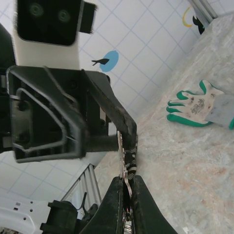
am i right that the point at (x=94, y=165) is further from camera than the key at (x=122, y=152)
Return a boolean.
true
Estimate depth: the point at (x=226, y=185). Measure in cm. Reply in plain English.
30.6 cm, roughly.
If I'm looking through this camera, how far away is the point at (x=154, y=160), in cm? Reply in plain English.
48.2 cm from the camera.
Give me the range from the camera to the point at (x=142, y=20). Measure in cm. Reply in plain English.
Approximately 66.6 cm.
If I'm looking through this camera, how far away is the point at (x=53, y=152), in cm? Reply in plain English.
Approximately 10.8 cm.
